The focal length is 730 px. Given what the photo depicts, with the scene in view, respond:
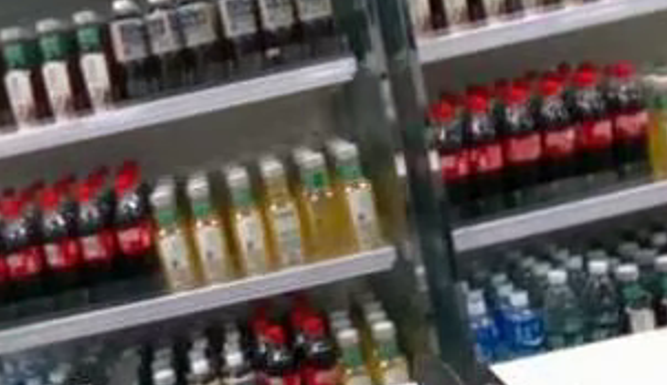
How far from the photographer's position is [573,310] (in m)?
1.436

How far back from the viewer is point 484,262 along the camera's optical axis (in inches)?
63.71

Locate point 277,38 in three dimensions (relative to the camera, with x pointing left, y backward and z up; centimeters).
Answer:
(10.8, -134.5, 28.5)

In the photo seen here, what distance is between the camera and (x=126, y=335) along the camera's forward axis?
1.514 metres

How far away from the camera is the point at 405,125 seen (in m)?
1.285

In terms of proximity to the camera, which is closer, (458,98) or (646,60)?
(458,98)

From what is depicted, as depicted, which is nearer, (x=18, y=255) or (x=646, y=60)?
(x=18, y=255)

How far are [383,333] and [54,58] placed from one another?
0.801 m

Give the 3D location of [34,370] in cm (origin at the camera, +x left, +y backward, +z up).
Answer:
(62.3, -144.1, -37.1)

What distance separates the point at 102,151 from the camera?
156.3 centimetres

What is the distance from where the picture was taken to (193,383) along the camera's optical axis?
1.327m

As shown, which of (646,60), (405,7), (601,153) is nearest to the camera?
(405,7)

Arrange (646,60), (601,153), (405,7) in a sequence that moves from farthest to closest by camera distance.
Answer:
(646,60) → (601,153) → (405,7)

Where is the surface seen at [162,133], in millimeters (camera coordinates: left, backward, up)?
(384, -1584, 130)

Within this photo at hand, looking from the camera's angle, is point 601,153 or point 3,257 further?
point 601,153

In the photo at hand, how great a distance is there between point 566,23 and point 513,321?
1.847ft

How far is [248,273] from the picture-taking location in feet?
4.404

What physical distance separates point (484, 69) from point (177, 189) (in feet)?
2.420

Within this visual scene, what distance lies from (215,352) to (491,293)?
0.572 m

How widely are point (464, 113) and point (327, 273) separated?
39.5 cm

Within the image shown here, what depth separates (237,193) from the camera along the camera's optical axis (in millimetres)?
1332

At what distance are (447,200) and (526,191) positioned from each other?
0.227 metres

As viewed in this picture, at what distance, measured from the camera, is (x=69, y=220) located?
1280 mm
